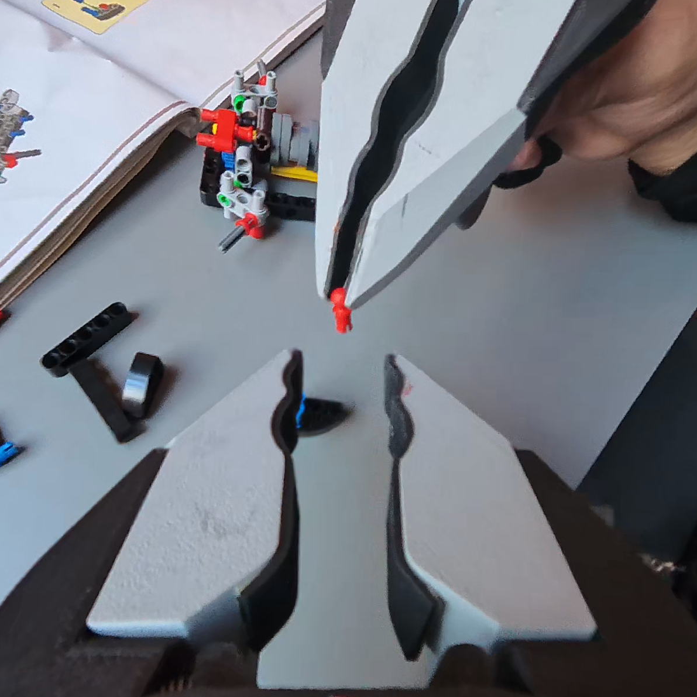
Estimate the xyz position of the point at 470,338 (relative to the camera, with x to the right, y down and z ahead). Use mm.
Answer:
(59, -3, 228)

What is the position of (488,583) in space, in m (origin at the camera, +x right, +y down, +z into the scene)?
(0.021, 0.035, 0.065)

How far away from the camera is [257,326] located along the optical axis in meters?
0.212

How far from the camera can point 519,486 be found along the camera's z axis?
8.4cm

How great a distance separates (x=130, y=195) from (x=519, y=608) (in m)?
0.242

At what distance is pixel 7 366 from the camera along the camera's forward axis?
0.186 metres

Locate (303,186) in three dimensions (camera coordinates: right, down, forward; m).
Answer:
(-0.023, -0.082, 0.257)

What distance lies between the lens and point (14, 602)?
62mm

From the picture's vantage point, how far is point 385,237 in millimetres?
131

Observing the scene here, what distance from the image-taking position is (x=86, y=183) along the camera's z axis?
21.7 cm

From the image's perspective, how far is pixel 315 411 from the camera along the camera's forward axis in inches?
7.39

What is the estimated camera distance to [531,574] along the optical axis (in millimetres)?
67

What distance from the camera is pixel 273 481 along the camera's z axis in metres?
0.085
